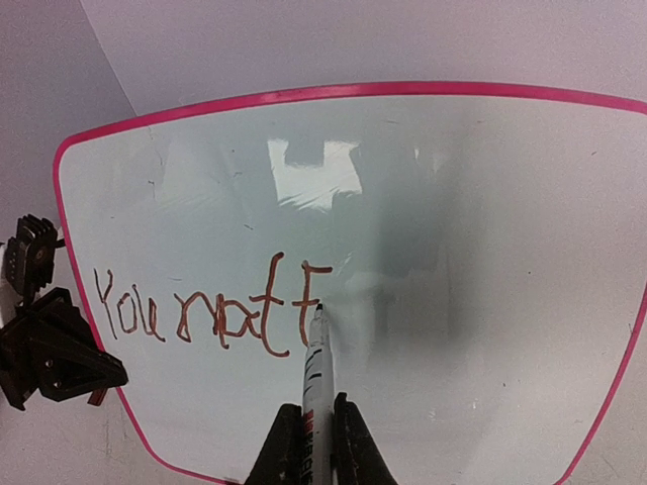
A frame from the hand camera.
1. Given the spot at pixel x=439, y=148 and the spot at pixel x=316, y=372, return the one farther from the camera.
a. the spot at pixel x=316, y=372
b. the spot at pixel x=439, y=148
b
2. From this vantage point, how far off is the spot at pixel x=204, y=384?
a. 0.199 metres
b. 0.508 metres
c. 0.318 metres
a
3. What's the range from the camera to the spot at pixel x=230, y=120?
a. 0.143 metres
b. 0.092 metres
a
4. Say the depth of the spot at pixel x=84, y=216.
a. 0.178 metres
b. 0.608 metres
c. 0.403 metres
d. 0.268 metres
a
5. What is the true 3D distance from the spot at pixel x=599, y=202 to the spot at pixel x=316, y=372?
a. 0.101 metres
b. 0.144 metres
b
6. Tell me how far into the scene the spot at pixel x=419, y=87 sits, measured from the camera.
a. 0.089 metres
b. 0.176 metres
c. 0.247 metres
d. 0.125 metres
d
7. Estimate, in the real 3D scene, the distance from the spot at pixel x=204, y=384 to the spot at pixel x=419, y=87.
a. 0.331 metres
b. 0.201 metres
b
